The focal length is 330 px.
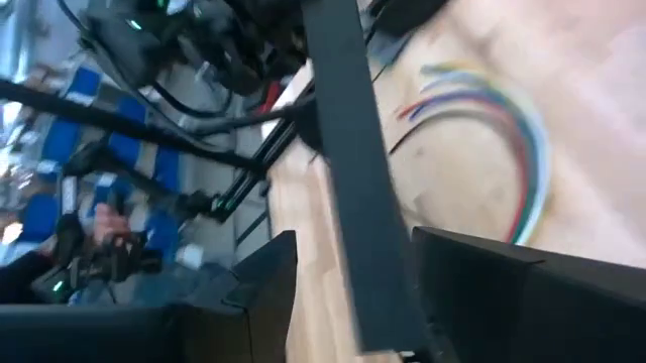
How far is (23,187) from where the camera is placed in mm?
2666

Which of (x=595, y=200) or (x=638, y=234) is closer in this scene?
(x=638, y=234)

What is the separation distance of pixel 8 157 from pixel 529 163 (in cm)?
371.9

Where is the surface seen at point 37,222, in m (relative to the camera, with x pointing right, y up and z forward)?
(-2.297, -0.321, 2.583)

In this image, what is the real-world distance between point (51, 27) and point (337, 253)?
391.9 centimetres

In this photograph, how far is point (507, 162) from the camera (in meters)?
0.364

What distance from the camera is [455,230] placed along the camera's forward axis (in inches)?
15.57

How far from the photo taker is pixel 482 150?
15.37 inches

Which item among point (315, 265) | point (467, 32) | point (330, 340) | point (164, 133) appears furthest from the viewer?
point (164, 133)

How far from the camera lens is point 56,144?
120.50 inches

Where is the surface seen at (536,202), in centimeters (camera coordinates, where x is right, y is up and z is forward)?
(21.7, -2.0, 33.1)

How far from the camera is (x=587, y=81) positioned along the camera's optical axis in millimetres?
319

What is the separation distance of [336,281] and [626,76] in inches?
17.46

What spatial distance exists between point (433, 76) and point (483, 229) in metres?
0.240

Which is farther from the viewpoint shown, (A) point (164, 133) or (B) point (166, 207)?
(B) point (166, 207)

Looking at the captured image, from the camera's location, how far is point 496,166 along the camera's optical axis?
37.4 centimetres

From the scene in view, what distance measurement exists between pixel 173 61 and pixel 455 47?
1.214 feet

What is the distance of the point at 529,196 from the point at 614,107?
107 millimetres

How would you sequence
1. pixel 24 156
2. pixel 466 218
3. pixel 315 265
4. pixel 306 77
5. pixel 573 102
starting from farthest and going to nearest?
pixel 24 156, pixel 306 77, pixel 315 265, pixel 466 218, pixel 573 102

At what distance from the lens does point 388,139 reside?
20.73 inches

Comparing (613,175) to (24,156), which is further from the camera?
(24,156)

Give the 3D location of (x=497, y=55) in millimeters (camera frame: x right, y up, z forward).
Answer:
(216, 158, 405)

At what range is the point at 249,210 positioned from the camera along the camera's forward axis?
278.3cm
